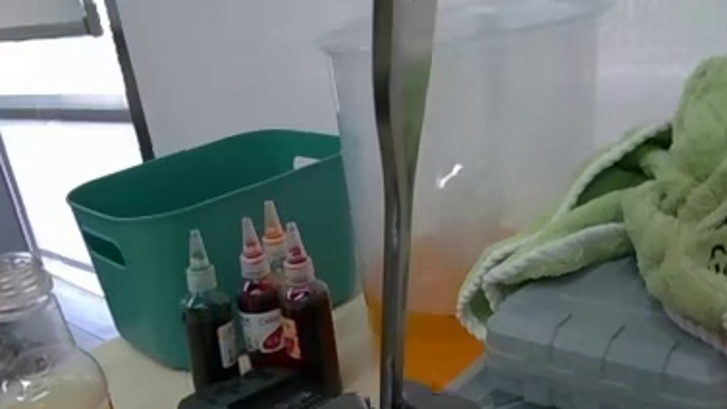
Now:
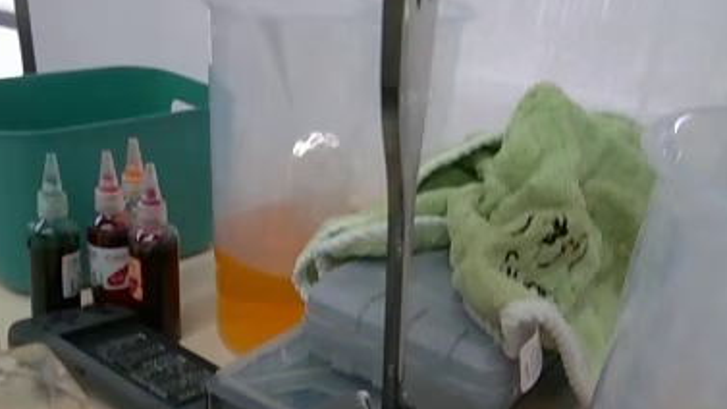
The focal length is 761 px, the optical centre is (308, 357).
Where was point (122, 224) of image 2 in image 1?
[270, 286]
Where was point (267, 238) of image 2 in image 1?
[421, 276]
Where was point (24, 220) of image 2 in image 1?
[176, 299]
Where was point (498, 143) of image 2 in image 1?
[667, 133]
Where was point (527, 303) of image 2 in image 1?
out of view
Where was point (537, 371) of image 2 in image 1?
out of view
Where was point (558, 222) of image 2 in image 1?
out of view
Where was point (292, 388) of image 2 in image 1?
out of view
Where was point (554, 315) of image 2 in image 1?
out of view
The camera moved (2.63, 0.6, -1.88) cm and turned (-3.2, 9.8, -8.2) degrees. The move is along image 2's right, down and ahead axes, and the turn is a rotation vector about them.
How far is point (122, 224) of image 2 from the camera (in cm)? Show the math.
Same point in image 1: (270, 286)
Lens distortion: small
Corrected for the turn = (270, 286) rotated by (3.2, -9.8, 8.2) degrees = (151, 226)
Shift in x = 151 - 122 = 29 px
Pixels from centre = 151 - 308 = -157 px
Depth = (focal length * move right - pixels from centre * move ahead) / shift = (761 * 2.63 - (-157) * (-1.88)) / 29 = (2001.43 - 295.16) / 29 = 1706.27 / 29 = 58.8 cm
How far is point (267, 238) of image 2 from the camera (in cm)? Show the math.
Same point in image 1: (421, 276)
Lens distortion: small
Corrected for the turn = (421, 276) rotated by (3.2, -9.8, 8.2) degrees = (304, 242)
Shift in x = 304 - 267 = 37 px
Pixels from centre = 304 - 308 = -4 px
Depth = (focal length * move right - pixels from centre * move ahead) / shift = (761 * 2.63 - (-4) * (-1.88)) / 37 = (2001.43 - 7.52) / 37 = 1993.91 / 37 = 53.9 cm
